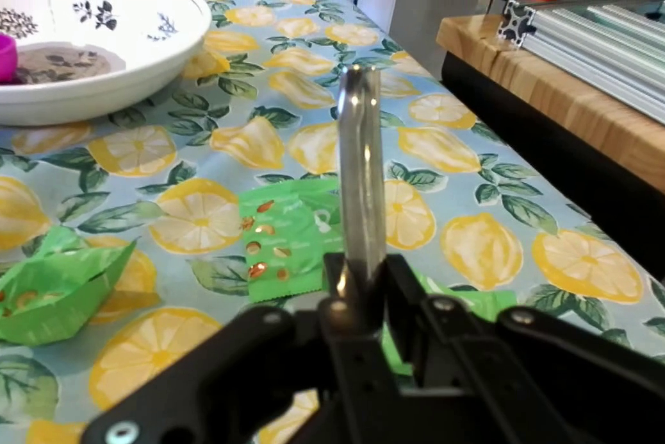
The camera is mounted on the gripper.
Q1. Seen in the photo, is the shiny metal handle positioned left or right of the slim silver metal strip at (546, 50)?
A1. Left.

Q2. The slim silver metal strip is the goal; which way does the shiny metal handle move relative to the camera: farther or closer?
A2. Farther.

Q3. Horizontal direction for moving the nut packet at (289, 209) to the large white dish at (104, 49)? (left/right)
A3. Left.

Q4. Taking the shiny metal handle as the reference, is the nut packet farther or closer from the camera's point of view?
A4. Farther.

Q5. Is the shiny metal handle broader than 3cm? Write 1 for yes and 0 for no.
A5. 0

Q6. If the nut packet is the reference, is the large white dish at (104, 49) closer to the camera or farther away?
A6. Farther.

